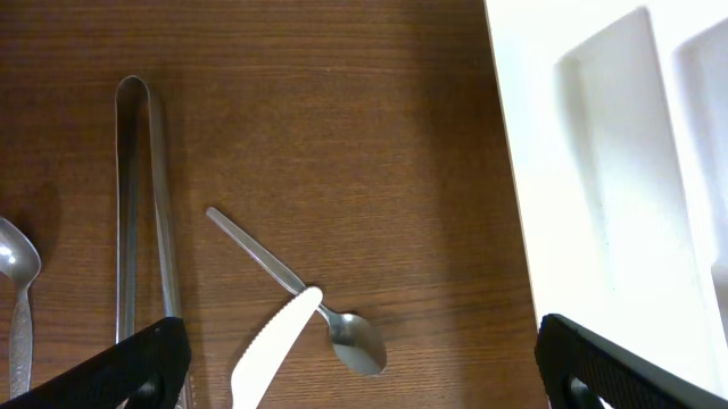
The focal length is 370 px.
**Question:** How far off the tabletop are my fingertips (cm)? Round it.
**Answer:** 13cm

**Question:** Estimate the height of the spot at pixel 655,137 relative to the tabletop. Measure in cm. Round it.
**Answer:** 4cm

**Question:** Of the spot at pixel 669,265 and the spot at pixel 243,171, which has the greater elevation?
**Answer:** The spot at pixel 669,265

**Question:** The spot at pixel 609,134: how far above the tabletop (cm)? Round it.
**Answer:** 2cm

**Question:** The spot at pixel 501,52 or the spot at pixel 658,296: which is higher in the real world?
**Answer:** The spot at pixel 501,52

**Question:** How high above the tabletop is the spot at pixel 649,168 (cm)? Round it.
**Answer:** 4cm

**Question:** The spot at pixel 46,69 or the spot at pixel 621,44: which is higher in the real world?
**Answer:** The spot at pixel 621,44

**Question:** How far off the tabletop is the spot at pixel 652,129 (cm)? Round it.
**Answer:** 4cm

